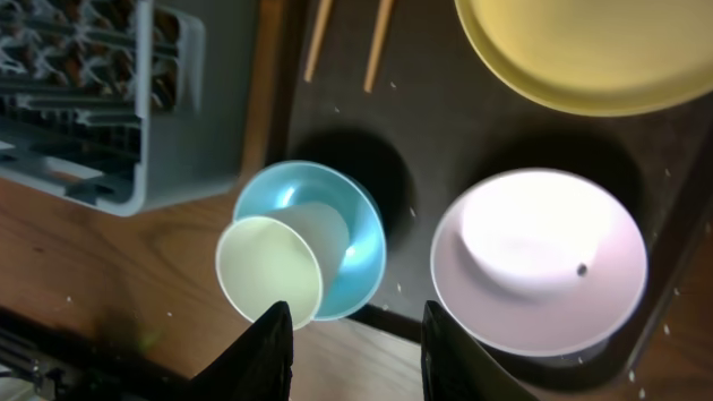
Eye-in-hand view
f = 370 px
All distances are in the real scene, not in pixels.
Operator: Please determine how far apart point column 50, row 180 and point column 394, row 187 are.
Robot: ~248 mm
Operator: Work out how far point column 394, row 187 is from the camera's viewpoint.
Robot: ~284 mm
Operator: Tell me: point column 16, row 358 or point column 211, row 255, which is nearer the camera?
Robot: point column 211, row 255
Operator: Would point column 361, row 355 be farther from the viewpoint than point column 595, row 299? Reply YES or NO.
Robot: YES
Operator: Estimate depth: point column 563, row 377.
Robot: ~278 mm
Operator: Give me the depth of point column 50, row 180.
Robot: ~255 mm
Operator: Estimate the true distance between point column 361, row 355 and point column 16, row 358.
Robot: ~431 mm
